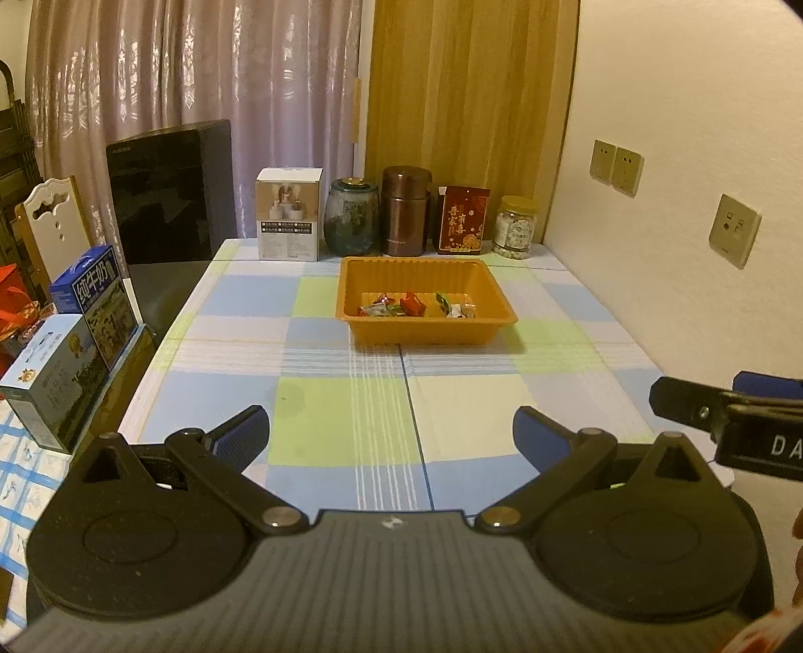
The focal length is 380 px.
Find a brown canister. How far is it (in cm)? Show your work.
Location: (405, 184)
Edge pixels: (380, 209), (428, 212)
Span in the image = √((428 − 380)² + (212 − 209)²) = 48 px
Physical span ≈ 10.6 cm
Depth = focal length × physical span / span in the image = 380 × 10.6 / 48 = 83.9 cm
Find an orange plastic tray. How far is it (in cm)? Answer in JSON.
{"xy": [464, 280], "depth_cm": 71.5}
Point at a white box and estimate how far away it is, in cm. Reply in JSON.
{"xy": [288, 193], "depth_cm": 70.9}
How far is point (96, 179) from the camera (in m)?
1.387
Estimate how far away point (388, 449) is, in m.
0.419
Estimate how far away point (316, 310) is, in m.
0.648
